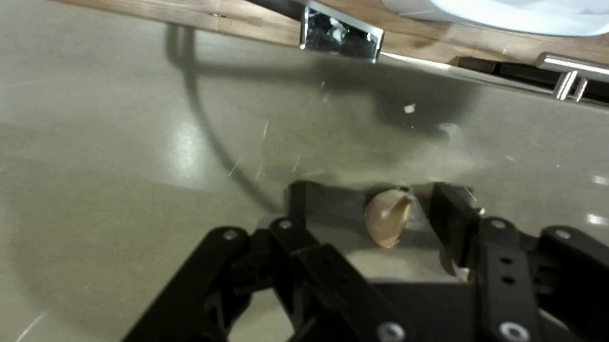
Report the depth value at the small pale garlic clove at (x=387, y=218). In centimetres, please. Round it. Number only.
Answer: 16
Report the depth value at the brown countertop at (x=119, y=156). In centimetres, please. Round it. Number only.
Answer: 17
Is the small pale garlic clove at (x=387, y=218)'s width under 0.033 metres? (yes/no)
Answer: Yes
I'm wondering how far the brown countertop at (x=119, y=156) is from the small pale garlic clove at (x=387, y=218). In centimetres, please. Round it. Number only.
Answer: 13
